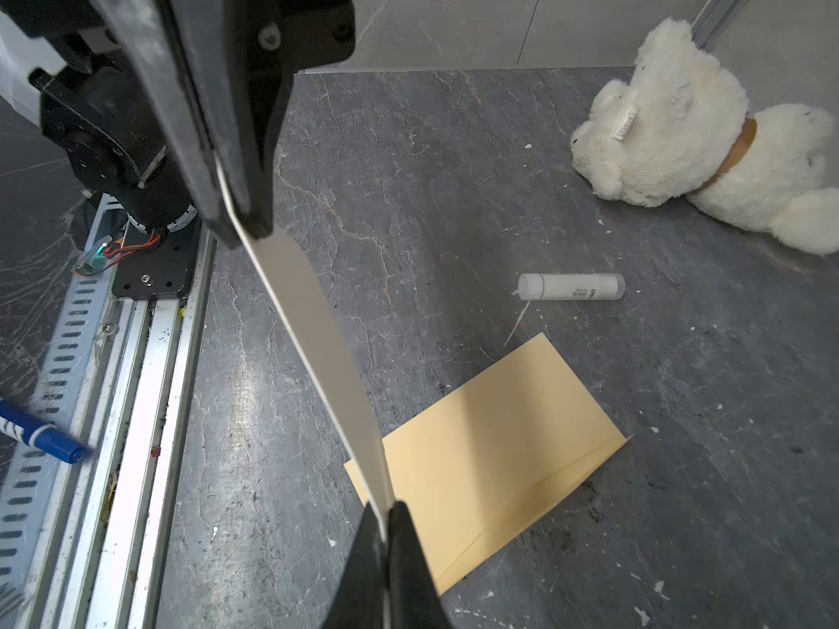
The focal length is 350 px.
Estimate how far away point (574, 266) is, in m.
0.379
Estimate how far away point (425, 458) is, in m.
0.296
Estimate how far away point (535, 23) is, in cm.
54.4
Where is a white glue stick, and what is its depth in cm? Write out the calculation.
Location: (593, 286)
Endpoints: (518, 287), (625, 286)
Apparent span = sqrt((625 - 518)**2 + (287 - 286)**2) = 107 px
Physical span ~ 10.4 cm
Depth = focal length * physical span / apparent span = 350 * 10.4 / 107 = 34.0 cm
